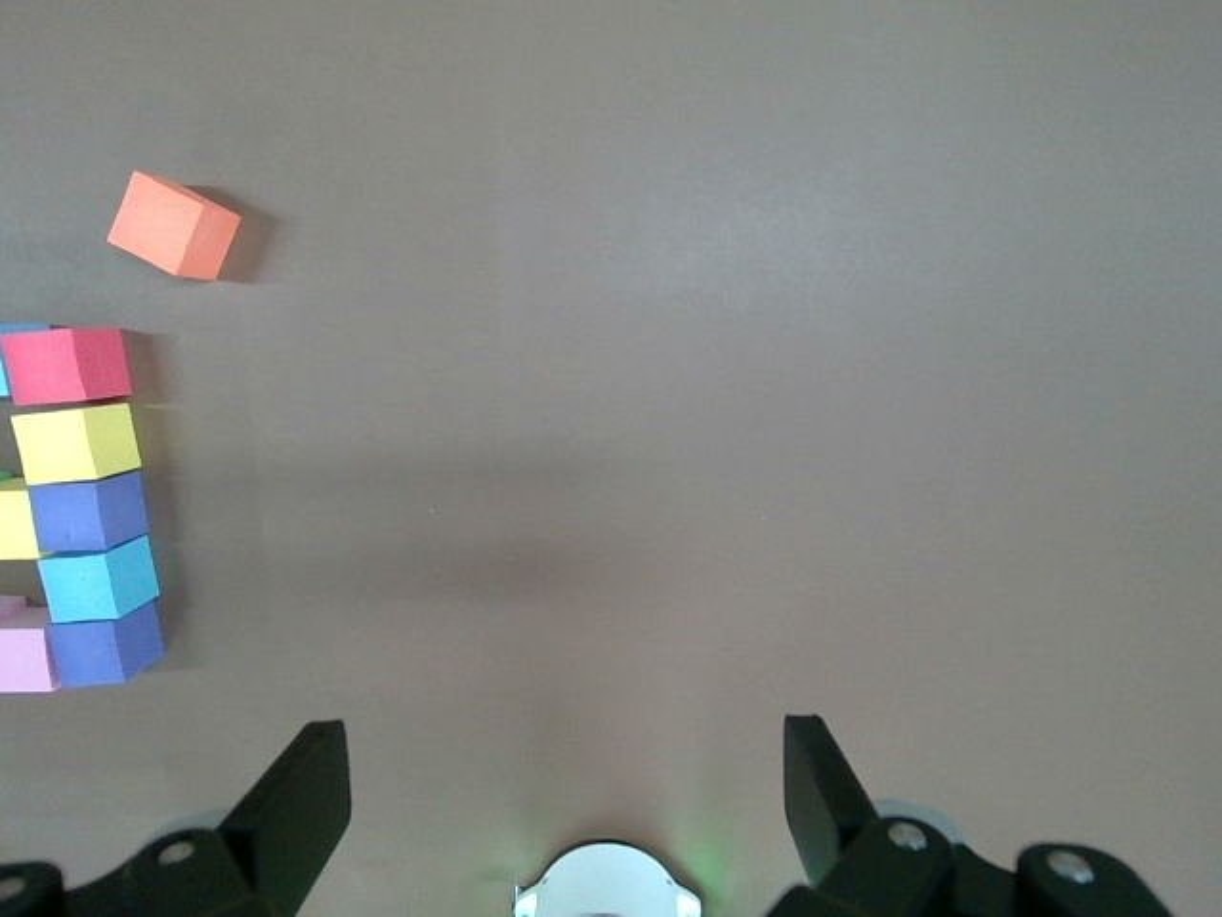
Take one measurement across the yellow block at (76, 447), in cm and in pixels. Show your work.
True size ≈ 6.0 cm
Edge pixels: (72, 410), (80, 480)
Size in pixels = √((80 − 72)² + (480 − 410)²) = 70 px
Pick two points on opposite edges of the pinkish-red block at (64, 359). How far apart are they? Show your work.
True size ≈ 5.9 cm
Edge pixels: (62, 330), (69, 402)
Size in pixels = √((69 − 62)² + (402 − 330)²) = 72 px
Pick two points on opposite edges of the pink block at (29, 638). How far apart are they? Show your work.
True size ≈ 7.7 cm
Edge pixels: (29, 608), (29, 692)
Size in pixels = 692 − 608 = 84 px
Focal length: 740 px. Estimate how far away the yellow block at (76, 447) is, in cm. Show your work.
Depth = focal length × true size / size in pixels = 740 × 6.0 / 70 = 63.4 cm
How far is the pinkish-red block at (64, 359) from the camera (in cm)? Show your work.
Depth = focal length × true size / size in pixels = 740 × 5.9 / 72 = 60.6 cm
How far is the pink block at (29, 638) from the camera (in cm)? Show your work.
Depth = focal length × true size / size in pixels = 740 × 7.7 / 84 = 67.8 cm
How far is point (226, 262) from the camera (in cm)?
65.1
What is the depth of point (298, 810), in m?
0.125
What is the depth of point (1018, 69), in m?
0.607
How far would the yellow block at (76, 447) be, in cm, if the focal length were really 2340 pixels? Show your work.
Depth = focal length × true size / size in pixels = 2340 × 6.0 / 70 = 200.6 cm
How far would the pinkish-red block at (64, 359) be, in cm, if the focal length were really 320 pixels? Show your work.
Depth = focal length × true size / size in pixels = 320 × 5.9 / 72 = 26.2 cm
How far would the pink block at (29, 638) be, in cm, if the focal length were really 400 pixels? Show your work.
Depth = focal length × true size / size in pixels = 400 × 7.7 / 84 = 36.7 cm
